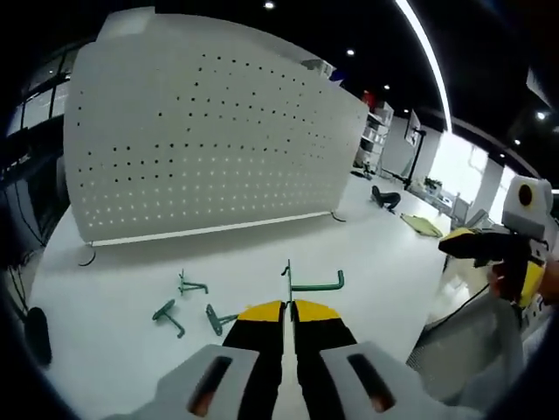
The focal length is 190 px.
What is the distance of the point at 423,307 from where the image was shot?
0.280m

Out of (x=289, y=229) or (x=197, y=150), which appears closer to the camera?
(x=197, y=150)

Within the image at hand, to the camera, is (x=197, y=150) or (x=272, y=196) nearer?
(x=197, y=150)

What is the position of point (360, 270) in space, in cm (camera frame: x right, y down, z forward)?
(16.6, 12.3, 36.6)

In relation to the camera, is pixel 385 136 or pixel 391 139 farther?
pixel 391 139

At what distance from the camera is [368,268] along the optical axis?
14.97 inches

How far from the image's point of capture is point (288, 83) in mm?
295

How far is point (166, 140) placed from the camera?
0.233 meters

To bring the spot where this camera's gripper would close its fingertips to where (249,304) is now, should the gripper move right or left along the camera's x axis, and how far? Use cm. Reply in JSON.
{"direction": "left", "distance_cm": 4.8}

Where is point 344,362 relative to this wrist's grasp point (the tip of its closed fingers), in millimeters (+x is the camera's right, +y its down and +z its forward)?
(23, -1, -80)

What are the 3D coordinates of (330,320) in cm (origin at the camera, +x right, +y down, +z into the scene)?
(2.1, 4.9, 7.3)

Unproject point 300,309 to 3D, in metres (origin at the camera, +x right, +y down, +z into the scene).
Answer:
(0.008, 0.050, 0.088)

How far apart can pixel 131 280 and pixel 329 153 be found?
515 mm

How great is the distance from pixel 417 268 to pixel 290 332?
42.6cm

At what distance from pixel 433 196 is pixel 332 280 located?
327.2 cm

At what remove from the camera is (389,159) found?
14.776 ft

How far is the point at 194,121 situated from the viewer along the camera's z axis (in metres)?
0.245

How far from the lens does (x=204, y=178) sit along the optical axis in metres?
0.308

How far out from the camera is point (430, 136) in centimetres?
370.3

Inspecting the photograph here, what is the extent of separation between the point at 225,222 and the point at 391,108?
5.716m

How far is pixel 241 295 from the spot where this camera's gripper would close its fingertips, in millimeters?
160

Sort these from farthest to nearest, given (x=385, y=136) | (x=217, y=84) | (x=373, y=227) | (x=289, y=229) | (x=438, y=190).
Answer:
1. (x=385, y=136)
2. (x=438, y=190)
3. (x=373, y=227)
4. (x=289, y=229)
5. (x=217, y=84)

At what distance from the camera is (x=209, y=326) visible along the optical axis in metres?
0.192

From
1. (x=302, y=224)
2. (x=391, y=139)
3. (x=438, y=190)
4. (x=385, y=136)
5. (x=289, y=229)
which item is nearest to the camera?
(x=289, y=229)

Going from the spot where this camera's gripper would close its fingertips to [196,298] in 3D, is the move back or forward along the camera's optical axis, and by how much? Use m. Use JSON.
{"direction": "forward", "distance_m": 0.101}

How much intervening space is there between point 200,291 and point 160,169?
0.677 feet

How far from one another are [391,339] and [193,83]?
51.8 centimetres
